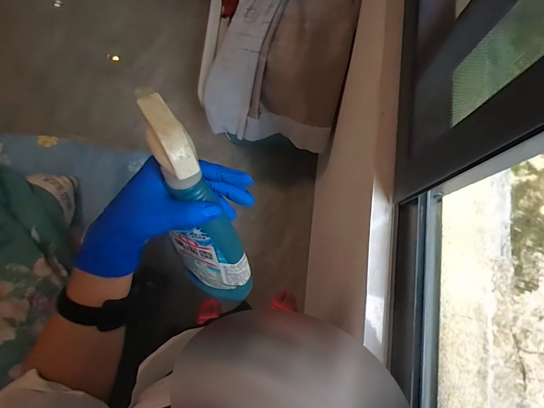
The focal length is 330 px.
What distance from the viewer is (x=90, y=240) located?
0.325 m

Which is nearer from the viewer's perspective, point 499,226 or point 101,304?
point 101,304

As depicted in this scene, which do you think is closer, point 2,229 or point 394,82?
point 394,82

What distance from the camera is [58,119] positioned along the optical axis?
1.424 metres

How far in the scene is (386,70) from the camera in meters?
0.569

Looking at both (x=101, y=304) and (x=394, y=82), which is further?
(x=394, y=82)

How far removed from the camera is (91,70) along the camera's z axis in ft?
4.989

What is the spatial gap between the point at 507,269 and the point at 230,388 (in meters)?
1.077

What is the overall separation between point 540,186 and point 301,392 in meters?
1.207

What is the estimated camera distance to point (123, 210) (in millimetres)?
316

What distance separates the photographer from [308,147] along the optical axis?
104.4 centimetres

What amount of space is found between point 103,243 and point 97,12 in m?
1.650

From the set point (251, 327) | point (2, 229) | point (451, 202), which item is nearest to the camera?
point (251, 327)

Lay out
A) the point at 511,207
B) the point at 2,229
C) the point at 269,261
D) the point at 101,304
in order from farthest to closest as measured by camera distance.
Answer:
1. the point at 269,261
2. the point at 511,207
3. the point at 2,229
4. the point at 101,304

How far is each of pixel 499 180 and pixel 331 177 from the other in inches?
23.34

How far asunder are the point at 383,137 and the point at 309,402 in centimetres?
41.4

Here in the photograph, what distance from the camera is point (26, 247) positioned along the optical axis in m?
0.749

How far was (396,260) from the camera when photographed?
19.74 inches

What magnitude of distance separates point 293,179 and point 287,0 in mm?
693

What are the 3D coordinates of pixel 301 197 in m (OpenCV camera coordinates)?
(0.123, -0.028, 1.415)

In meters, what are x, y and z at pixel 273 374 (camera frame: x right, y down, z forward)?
(0.002, 0.243, 0.476)

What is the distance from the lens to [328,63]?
892 mm

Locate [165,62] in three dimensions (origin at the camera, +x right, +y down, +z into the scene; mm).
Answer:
(-527, -697, 1630)
